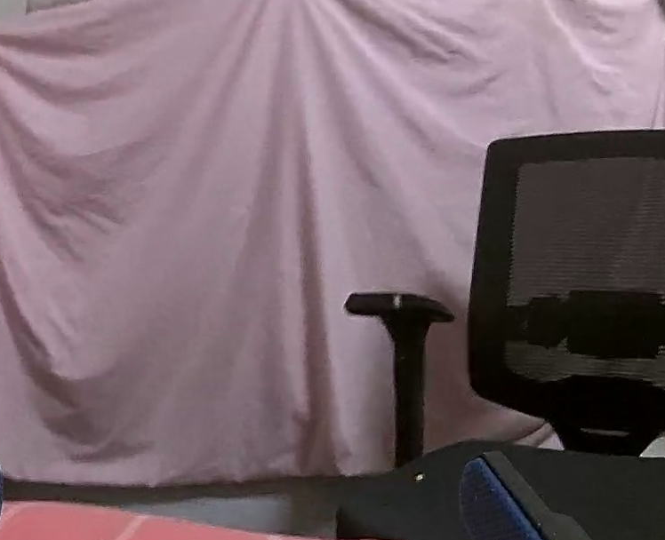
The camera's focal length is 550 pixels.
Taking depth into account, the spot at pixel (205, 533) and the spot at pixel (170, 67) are 100.4 cm apart.
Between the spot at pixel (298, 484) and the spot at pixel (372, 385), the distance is 26.4 cm.
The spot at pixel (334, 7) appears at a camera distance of 112.0 cm.
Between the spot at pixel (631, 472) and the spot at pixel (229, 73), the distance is 103.6 cm.
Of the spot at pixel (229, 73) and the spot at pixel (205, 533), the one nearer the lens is the spot at pixel (205, 533).
